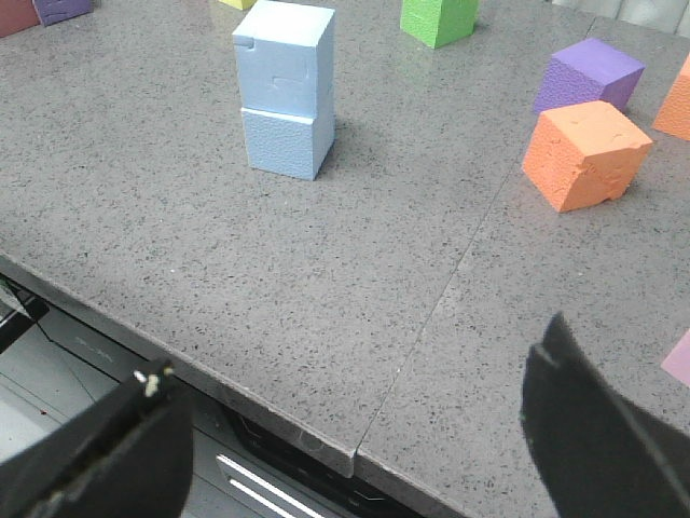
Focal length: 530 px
Measured at the fingertips, my distance to the pink block at x=676, y=364 is 12.0 inches.
